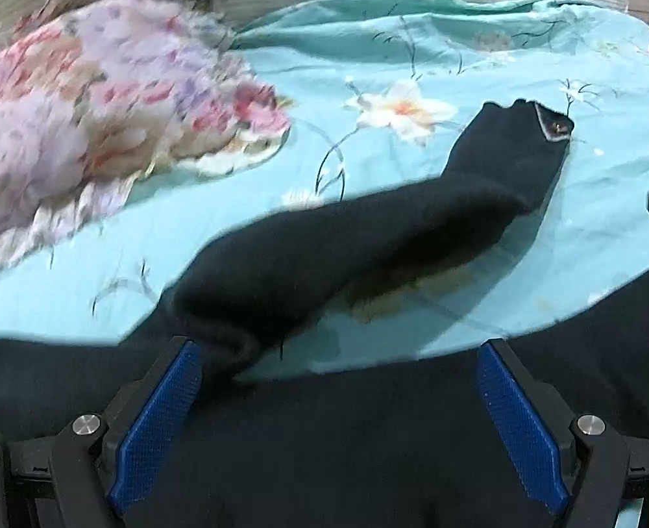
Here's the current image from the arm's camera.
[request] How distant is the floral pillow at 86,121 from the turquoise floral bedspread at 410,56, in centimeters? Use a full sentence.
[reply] The segment joining the turquoise floral bedspread at 410,56 and the floral pillow at 86,121 has a length of 38.3 centimeters.
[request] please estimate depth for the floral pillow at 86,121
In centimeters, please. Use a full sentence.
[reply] The z-distance from the camera to the floral pillow at 86,121 is 31.2 centimeters.
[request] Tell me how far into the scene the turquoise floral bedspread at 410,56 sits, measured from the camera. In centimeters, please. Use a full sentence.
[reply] In camera coordinates, the turquoise floral bedspread at 410,56 has a depth of 44.7 centimeters.
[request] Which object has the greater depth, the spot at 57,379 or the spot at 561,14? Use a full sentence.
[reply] Of the spot at 57,379 and the spot at 561,14, the one farther from the camera is the spot at 561,14.
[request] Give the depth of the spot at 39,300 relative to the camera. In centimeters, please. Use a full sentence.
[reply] The camera is separated from the spot at 39,300 by 26.8 centimeters.
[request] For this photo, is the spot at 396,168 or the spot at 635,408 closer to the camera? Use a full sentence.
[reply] Between the spot at 396,168 and the spot at 635,408, the one that comes first in depth is the spot at 635,408.
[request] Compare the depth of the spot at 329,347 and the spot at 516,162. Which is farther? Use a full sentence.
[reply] Ranking the spot at 329,347 and the spot at 516,162 by depth, the farther comes out as the spot at 516,162.
